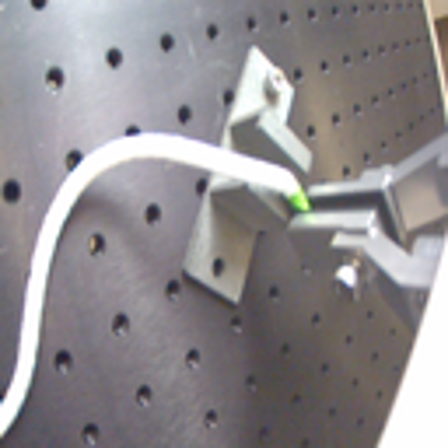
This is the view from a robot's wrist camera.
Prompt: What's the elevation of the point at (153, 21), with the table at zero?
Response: 0.00 m

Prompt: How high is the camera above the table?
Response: 0.13 m

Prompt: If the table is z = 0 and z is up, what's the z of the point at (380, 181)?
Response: 0.07 m

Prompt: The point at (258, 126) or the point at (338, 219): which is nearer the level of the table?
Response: The point at (258, 126)

